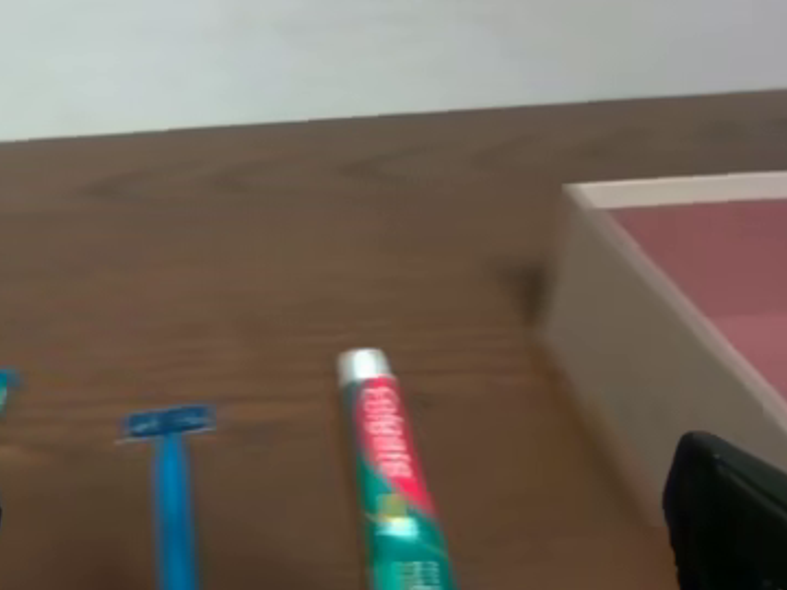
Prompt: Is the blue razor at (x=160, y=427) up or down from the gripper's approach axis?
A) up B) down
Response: B

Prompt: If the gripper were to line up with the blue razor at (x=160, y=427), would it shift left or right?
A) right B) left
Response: B

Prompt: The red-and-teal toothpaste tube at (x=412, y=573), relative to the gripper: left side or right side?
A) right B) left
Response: A

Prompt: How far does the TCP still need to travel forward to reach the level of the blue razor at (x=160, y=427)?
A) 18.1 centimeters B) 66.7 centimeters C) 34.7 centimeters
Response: A

